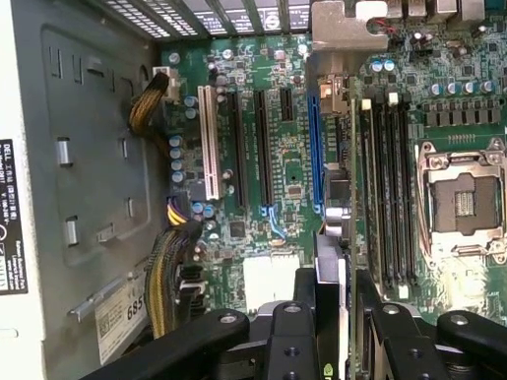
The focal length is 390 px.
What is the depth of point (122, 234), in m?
0.24
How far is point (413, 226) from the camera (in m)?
0.31
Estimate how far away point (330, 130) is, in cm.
30.3
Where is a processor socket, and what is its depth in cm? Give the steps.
Location: (466, 219)
Opposite edges: (463, 152), (467, 255)
Apparent span = sqrt((467 - 463)^2 + (255 - 152)^2) = 103 px
True span: about 8.3 cm
Depth = focal length * true span / apparent span = 390 * 8.3 / 103 = 31.4 cm
